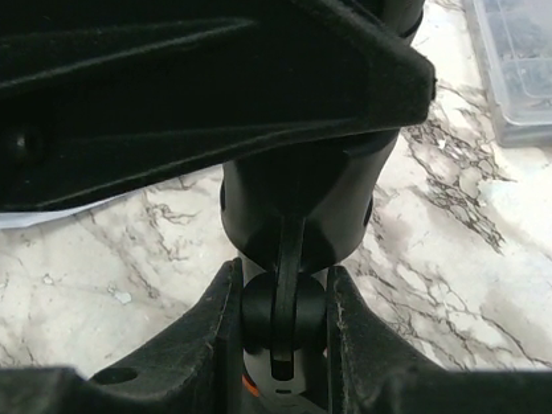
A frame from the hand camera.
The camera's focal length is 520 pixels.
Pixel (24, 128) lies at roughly 9 cm from the camera.
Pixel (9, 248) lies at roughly 37 cm from the camera.
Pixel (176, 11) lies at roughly 8 cm from the camera.
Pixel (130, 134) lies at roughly 10 cm from the camera.
